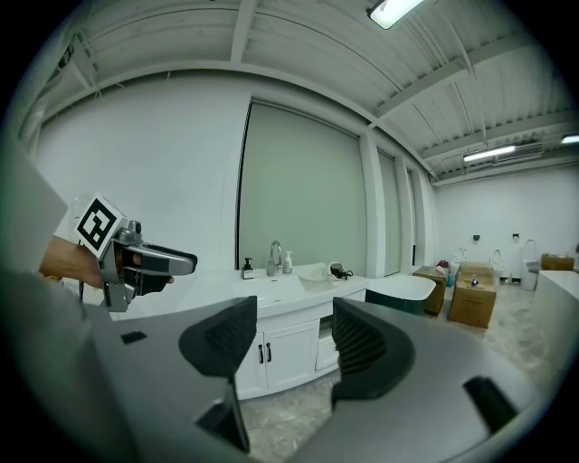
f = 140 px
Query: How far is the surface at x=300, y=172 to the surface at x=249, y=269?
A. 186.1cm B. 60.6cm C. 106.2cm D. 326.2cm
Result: C
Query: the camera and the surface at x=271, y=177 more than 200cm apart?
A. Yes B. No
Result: B
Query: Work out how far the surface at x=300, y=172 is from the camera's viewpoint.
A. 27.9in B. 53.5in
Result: B
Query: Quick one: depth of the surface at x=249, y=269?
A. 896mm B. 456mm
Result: A
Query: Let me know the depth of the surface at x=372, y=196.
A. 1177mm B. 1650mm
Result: B
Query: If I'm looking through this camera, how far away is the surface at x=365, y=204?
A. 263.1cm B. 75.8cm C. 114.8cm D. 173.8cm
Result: D
